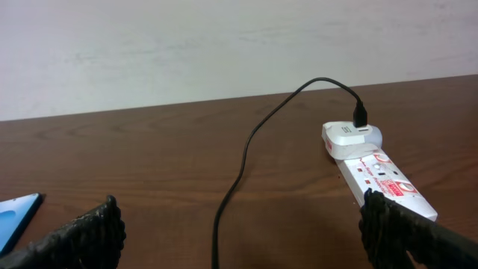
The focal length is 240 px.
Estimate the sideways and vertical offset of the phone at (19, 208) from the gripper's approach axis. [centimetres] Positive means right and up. -32, -17
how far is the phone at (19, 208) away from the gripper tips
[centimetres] 42
